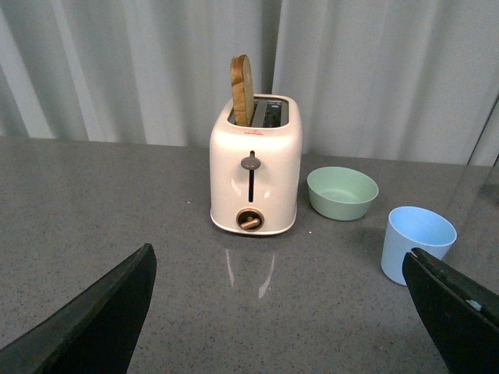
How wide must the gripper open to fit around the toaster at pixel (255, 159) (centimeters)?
Around 12.1 centimeters across.
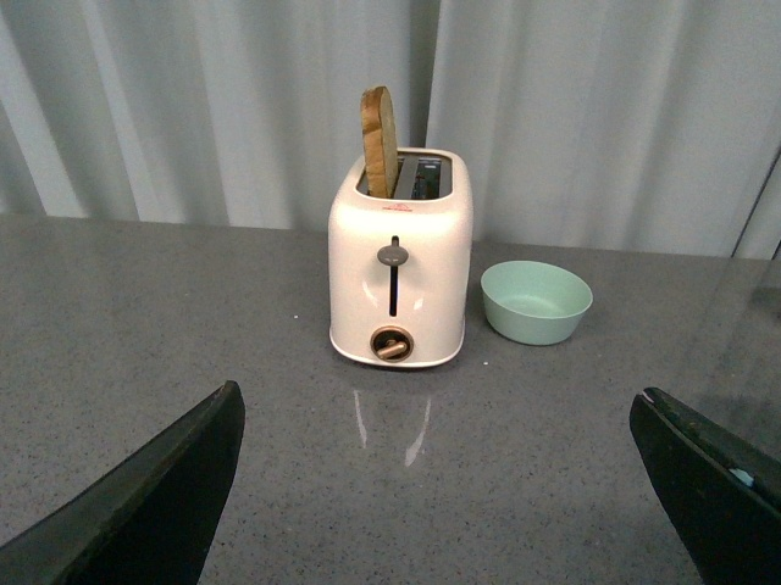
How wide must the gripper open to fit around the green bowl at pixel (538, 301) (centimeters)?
Around 11.4 centimeters across.
